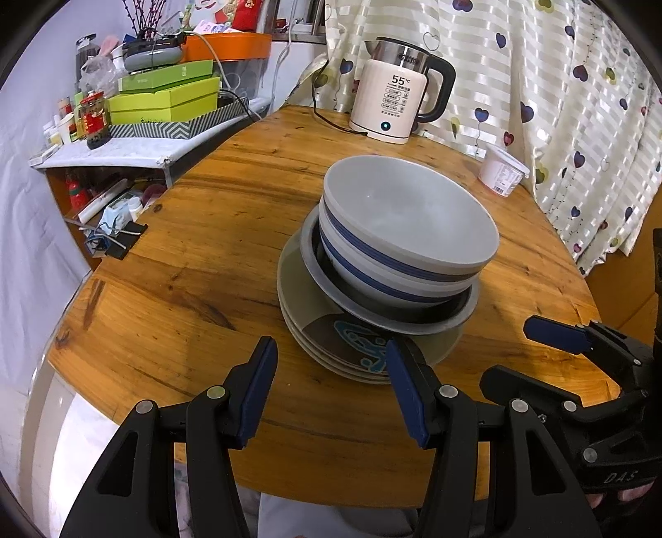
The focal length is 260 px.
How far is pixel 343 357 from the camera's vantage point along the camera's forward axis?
140 millimetres

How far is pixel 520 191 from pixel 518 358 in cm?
59.8

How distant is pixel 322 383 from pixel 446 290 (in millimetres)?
100

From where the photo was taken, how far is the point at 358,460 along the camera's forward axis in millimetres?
131

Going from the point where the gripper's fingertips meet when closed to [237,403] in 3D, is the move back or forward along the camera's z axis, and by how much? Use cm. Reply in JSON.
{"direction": "back", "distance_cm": 5.8}

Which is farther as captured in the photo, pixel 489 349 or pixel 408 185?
pixel 489 349

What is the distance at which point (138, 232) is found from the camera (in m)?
0.210

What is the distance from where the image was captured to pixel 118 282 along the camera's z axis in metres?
0.174

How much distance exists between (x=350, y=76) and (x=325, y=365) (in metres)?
0.697

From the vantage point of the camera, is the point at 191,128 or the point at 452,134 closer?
the point at 191,128

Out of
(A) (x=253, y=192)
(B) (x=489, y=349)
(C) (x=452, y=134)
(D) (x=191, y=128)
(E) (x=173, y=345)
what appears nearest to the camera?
(E) (x=173, y=345)

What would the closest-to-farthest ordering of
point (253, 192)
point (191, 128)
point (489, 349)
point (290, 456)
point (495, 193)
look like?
point (290, 456), point (489, 349), point (253, 192), point (191, 128), point (495, 193)

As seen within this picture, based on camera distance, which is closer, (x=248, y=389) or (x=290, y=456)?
(x=248, y=389)

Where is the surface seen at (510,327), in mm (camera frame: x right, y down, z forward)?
(197, 55, 220)

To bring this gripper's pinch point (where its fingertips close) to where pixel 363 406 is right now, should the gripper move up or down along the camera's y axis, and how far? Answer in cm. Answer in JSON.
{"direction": "down", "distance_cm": 5.2}

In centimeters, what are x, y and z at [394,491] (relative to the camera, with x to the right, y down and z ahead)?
(4.3, 13.9, 11.7)

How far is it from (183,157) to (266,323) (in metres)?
0.392

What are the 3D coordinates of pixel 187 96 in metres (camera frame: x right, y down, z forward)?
(-0.272, -0.348, 0.339)

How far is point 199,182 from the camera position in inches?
11.04

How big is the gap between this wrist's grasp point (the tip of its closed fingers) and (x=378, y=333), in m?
0.045

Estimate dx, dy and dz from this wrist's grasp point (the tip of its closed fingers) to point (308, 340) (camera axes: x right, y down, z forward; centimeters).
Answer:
(-1.2, 0.3, 1.5)

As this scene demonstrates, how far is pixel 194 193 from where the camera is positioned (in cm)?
26.6

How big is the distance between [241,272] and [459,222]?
17.4cm

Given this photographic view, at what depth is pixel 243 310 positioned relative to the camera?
186 millimetres

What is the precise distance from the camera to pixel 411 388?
81 millimetres

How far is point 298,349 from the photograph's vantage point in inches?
6.85

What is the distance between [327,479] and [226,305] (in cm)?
14.4
